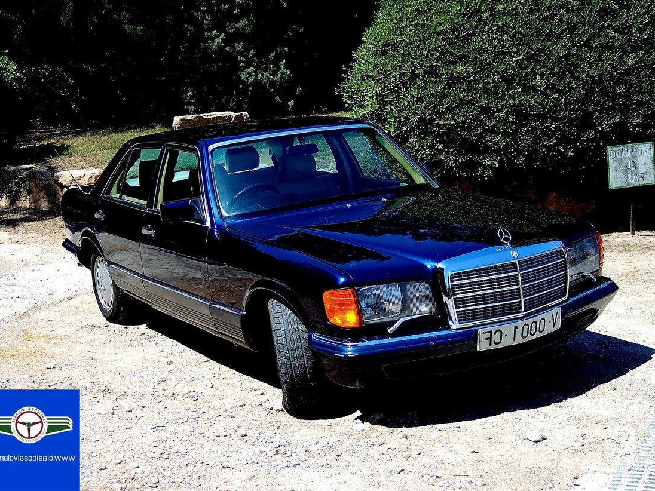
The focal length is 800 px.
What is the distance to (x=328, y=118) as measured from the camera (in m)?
6.14

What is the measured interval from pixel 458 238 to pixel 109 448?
227 centimetres

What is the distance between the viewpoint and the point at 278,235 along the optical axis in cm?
478

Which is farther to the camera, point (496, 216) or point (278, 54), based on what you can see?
point (278, 54)

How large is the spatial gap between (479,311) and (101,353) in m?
3.28

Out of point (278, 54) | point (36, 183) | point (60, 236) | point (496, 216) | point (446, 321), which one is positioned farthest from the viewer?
point (278, 54)

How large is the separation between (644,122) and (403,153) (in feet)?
13.4

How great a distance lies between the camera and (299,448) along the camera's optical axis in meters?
4.32

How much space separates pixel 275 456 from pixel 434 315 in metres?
1.12

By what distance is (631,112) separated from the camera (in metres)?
8.77

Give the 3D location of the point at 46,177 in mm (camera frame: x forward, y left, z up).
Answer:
(13361, 4649, 1122)

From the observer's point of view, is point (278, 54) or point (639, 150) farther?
point (278, 54)

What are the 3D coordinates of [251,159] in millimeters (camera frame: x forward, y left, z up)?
(5464, 517, 586)

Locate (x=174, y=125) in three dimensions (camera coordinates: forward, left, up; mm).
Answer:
(16178, 3074, 2416)

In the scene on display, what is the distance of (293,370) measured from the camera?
451cm

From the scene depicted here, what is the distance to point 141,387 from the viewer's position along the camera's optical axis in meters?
5.45

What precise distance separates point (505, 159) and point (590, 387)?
445 cm

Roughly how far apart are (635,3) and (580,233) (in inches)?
194

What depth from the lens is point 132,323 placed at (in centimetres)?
710

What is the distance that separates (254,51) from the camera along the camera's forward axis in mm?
21931

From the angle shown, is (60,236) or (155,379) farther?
(60,236)

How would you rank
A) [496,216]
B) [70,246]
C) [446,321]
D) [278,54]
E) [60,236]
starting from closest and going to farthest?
[446,321] < [496,216] < [70,246] < [60,236] < [278,54]

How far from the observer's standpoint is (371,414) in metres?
4.70
